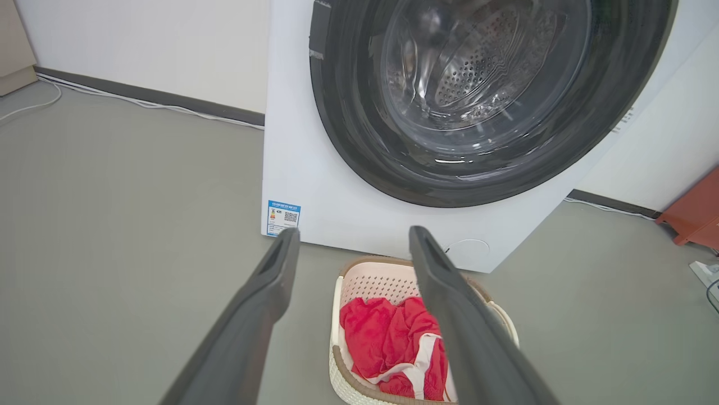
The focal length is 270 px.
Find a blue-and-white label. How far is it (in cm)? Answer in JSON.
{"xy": [283, 212], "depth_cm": 58.9}
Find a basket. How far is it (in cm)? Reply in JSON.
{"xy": [375, 277], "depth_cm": 53.2}
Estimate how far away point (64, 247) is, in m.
0.519
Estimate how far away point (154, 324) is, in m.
0.465
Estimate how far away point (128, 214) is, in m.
0.612
